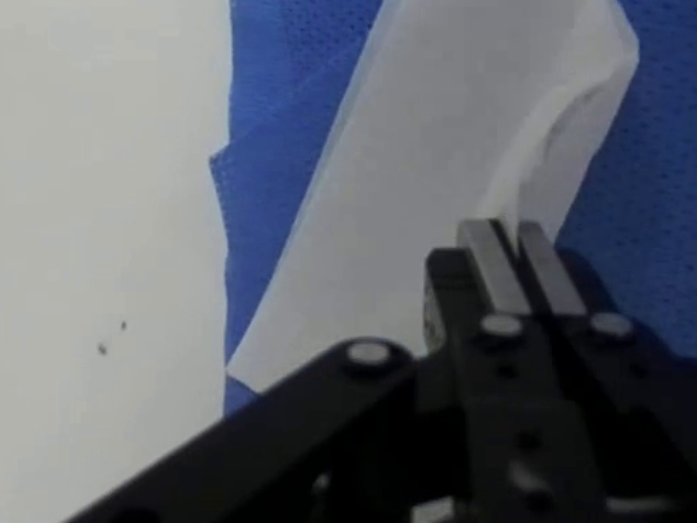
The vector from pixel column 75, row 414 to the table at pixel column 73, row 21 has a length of 16.9 cm.
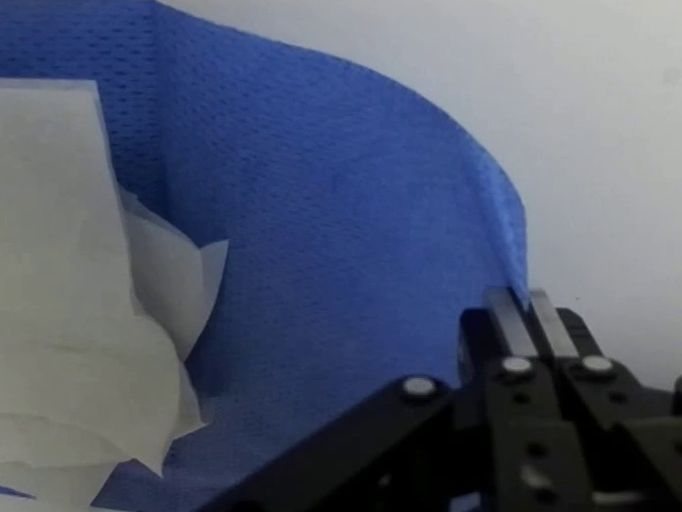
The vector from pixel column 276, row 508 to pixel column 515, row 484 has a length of 3.2 cm.
